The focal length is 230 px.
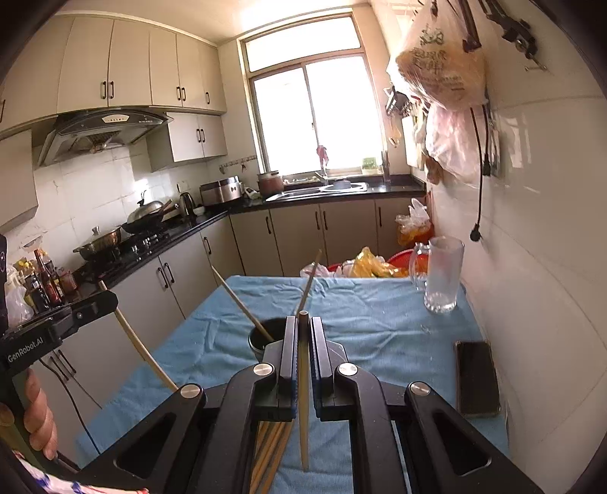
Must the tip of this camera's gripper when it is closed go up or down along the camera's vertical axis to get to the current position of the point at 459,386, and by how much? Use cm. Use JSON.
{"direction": "down", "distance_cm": 15.8}

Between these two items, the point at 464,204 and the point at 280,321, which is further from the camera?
the point at 464,204

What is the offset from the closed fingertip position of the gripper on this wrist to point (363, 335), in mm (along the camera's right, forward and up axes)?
(126, 305, -108)

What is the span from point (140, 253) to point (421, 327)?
1356 mm

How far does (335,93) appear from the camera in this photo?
1.649m

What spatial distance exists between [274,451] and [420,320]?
374mm

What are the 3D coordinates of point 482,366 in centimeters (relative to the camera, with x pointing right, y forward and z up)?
(31.2, 27.5, -17.6)

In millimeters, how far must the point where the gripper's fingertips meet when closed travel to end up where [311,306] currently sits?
429

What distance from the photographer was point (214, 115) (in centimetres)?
180.9

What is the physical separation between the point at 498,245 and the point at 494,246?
0.030 meters

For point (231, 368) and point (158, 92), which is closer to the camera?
point (231, 368)

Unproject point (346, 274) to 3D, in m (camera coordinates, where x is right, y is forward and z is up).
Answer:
(0.203, 0.980, -0.052)

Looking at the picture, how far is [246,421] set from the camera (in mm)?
50

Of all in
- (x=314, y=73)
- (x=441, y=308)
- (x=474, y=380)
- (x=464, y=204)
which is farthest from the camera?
(x=314, y=73)

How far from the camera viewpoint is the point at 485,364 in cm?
27.4

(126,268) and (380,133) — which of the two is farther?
(380,133)

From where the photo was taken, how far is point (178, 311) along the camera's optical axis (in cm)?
124.2

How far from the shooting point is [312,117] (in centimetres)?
181.7

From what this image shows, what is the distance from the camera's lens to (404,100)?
110.5cm

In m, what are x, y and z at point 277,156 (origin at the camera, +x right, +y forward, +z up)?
(-0.207, 2.089, 1.025)

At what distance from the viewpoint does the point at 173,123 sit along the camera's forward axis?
4.469 ft

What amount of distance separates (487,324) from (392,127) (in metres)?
1.596

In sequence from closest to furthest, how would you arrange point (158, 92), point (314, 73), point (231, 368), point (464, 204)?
point (231, 368), point (464, 204), point (158, 92), point (314, 73)

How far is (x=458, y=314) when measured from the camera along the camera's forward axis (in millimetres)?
417

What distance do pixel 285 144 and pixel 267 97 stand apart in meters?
0.540

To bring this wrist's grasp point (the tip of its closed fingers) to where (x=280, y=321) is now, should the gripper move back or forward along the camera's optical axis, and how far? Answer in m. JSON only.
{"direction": "forward", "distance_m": 0.237}

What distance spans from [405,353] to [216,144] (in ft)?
7.273
